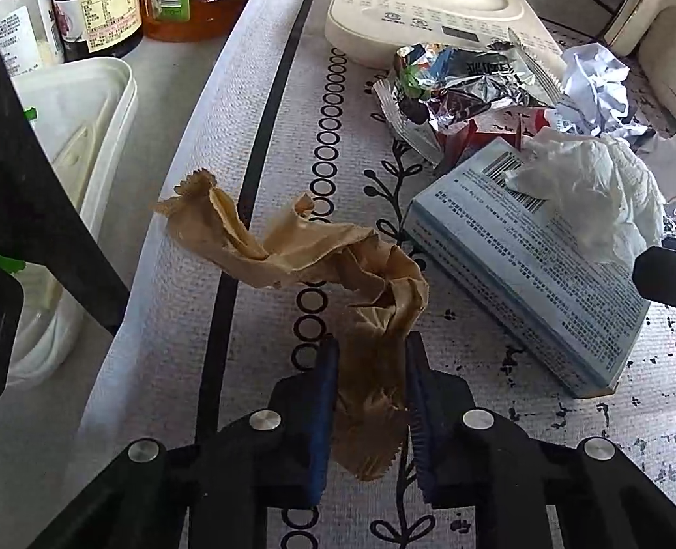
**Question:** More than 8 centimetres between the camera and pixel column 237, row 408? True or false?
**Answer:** true

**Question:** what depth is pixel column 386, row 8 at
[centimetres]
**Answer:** ~21.5 centimetres

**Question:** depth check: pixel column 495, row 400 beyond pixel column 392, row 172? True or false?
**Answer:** false

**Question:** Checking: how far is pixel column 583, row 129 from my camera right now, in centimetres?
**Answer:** ~18.0 centimetres

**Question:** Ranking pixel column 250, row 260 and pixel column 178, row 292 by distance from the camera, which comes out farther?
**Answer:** pixel column 178, row 292

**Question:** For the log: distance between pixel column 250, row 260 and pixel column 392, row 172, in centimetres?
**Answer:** ~9.8 centimetres

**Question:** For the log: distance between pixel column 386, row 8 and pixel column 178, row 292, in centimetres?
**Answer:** ~21.1 centimetres

